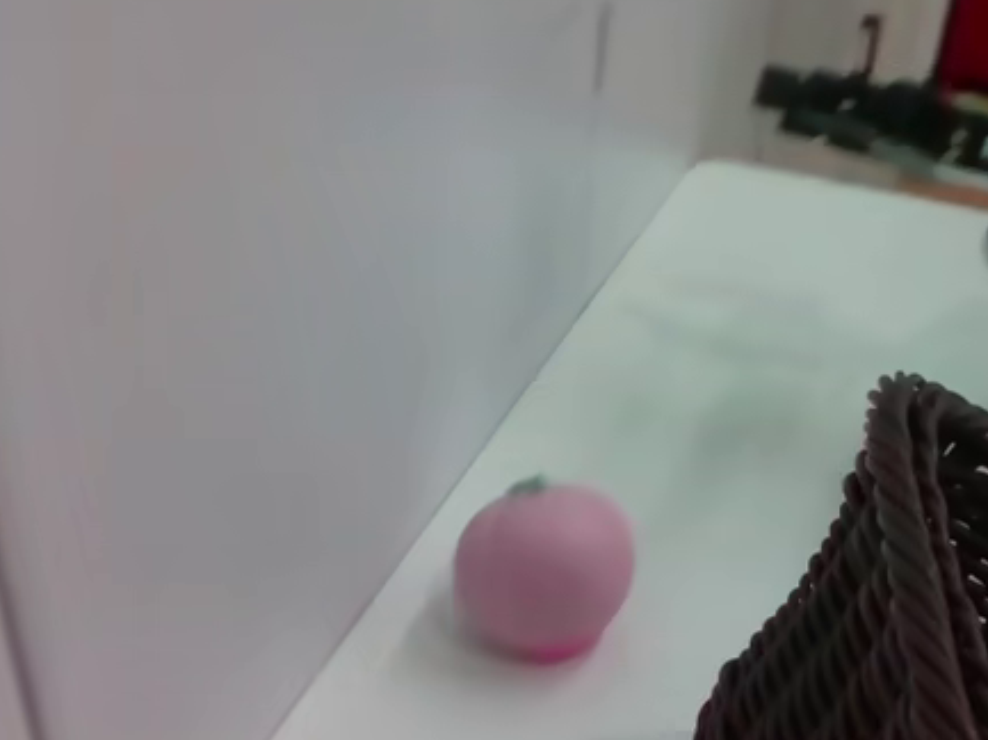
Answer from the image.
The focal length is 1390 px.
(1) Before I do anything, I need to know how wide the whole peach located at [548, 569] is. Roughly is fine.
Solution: Approximately 0.06 meters
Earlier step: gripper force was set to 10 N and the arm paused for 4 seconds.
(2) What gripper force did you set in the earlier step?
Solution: 10 N
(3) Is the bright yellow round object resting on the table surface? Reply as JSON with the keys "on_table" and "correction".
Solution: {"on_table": true, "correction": "The round object is pink, not bright yellow."}
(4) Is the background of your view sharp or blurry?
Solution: The background is blurry.
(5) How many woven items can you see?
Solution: I can see one woven item.
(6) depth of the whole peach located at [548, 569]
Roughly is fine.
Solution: Approximately 0.47 meters
